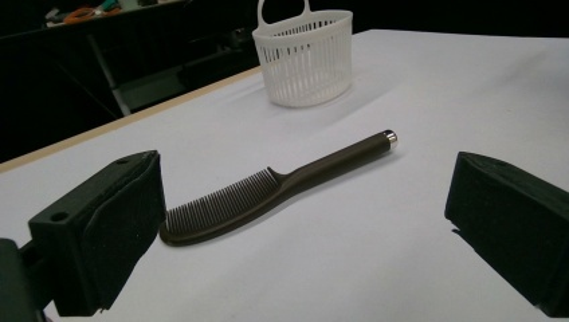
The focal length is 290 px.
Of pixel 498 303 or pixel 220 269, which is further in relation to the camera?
pixel 220 269

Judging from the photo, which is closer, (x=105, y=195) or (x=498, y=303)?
(x=105, y=195)

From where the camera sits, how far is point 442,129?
11.88 inches

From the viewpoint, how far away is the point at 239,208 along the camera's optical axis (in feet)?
0.766

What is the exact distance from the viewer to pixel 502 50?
0.463 m

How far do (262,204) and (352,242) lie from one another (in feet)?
0.245

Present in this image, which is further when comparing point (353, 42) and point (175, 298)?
point (353, 42)

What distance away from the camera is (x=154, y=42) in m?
1.652

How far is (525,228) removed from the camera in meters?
0.066

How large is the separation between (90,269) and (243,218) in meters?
0.167

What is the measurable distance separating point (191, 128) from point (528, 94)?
0.411 metres

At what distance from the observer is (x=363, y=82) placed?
435mm

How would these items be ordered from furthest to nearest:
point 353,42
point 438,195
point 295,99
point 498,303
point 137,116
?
point 353,42 → point 137,116 → point 295,99 → point 438,195 → point 498,303

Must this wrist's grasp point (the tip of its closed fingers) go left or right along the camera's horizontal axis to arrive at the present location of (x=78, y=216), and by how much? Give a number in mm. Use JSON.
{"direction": "left", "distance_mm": 52}

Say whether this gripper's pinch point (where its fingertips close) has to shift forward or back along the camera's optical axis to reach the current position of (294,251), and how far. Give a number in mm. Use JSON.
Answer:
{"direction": "forward", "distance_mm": 90}

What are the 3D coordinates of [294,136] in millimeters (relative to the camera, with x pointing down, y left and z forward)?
(-28, -11, 331)

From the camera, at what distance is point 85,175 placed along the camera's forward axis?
0.324 meters

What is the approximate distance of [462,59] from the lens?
45.5 centimetres

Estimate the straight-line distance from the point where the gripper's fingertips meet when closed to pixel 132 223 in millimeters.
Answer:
63

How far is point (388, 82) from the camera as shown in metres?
0.422

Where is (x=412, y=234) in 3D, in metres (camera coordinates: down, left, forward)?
(0.050, -0.088, 0.200)

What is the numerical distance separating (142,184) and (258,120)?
0.305 metres

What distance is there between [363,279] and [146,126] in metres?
0.356

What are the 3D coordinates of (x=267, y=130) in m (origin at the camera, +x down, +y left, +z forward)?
(-0.036, 0.020, 0.350)

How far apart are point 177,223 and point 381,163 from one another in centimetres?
18.5

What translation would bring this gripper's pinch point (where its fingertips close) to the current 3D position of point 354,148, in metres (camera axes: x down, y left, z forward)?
(-0.014, -0.053, 0.150)

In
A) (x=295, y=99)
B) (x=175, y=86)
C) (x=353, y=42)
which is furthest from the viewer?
(x=175, y=86)
